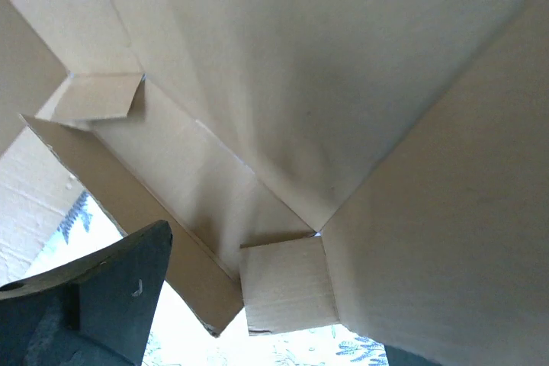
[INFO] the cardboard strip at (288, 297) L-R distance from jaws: Right: 1.3 cm
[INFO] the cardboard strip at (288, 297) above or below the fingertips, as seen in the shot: Below
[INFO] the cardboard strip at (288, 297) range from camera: 18.7 cm
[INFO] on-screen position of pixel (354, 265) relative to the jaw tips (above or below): Below
